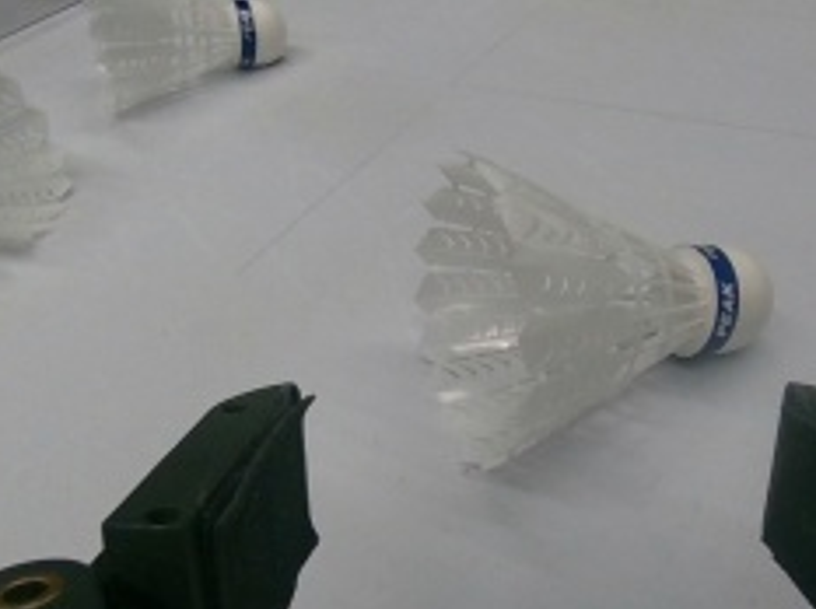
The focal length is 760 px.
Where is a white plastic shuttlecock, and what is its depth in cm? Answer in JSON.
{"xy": [558, 302], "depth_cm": 14.0}
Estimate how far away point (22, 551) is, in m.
0.162
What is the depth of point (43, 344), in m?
0.211
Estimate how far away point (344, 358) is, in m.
0.197
